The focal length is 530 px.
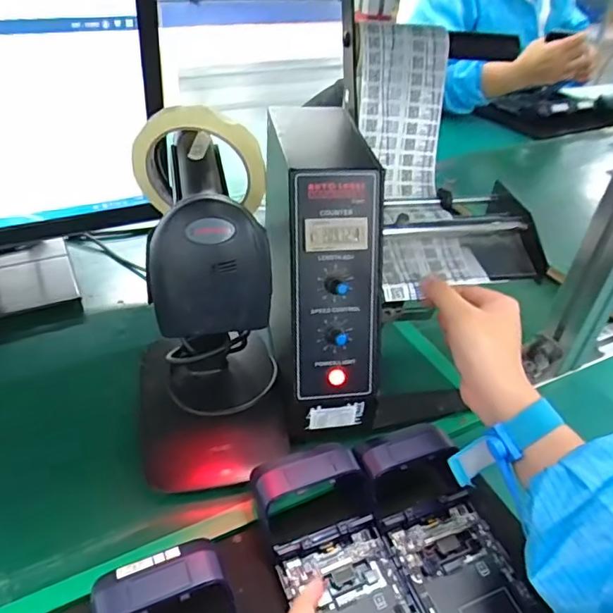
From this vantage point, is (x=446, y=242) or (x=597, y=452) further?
(x=446, y=242)

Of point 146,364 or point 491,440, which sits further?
point 146,364

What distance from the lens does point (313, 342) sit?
1.378ft

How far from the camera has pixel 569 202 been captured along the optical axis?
1.21 meters

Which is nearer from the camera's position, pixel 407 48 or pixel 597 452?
pixel 597 452

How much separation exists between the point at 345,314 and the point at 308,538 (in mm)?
166

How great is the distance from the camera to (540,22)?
127.4cm

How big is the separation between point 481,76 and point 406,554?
104.6 cm

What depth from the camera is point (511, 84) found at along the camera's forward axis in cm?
111.5

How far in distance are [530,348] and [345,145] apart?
300 millimetres

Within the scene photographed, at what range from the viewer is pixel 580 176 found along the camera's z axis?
3.814ft

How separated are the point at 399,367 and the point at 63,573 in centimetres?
35.9

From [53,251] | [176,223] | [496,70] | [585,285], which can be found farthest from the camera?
[496,70]

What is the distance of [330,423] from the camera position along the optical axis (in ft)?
1.50

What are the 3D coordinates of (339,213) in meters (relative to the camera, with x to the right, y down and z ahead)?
(0.025, -0.069, 0.397)

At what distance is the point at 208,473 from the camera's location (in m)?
0.42

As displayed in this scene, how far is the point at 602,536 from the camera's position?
316 millimetres

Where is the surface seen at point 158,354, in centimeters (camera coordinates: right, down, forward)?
(-13.8, 4.5, 49.7)

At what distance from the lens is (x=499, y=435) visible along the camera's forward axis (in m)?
0.36

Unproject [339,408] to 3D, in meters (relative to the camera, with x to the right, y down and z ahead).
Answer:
(0.028, 0.085, 0.445)

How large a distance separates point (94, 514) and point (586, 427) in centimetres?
50.5

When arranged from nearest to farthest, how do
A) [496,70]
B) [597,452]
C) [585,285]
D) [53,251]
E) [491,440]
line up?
[597,452] < [491,440] < [585,285] < [53,251] < [496,70]

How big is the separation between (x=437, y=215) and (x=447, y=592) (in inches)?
11.80
